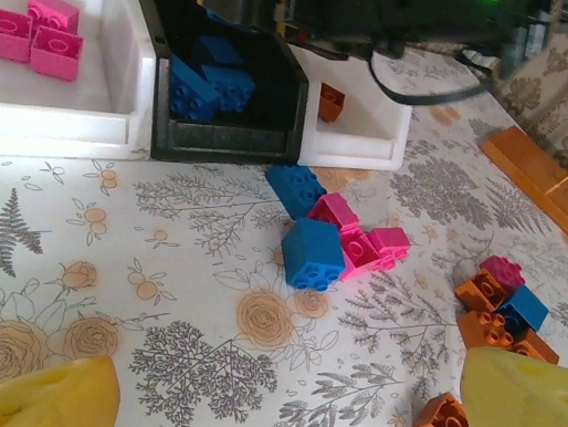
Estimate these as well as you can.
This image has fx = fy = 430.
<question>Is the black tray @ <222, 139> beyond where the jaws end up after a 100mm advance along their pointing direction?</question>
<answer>Yes.</answer>
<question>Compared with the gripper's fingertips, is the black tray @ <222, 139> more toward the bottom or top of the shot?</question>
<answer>The black tray @ <222, 139> is closer to the top edge than the gripper's fingertips.</answer>
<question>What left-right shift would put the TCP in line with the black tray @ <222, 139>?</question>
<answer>For the black tray @ <222, 139>: 46mm to the left.</answer>
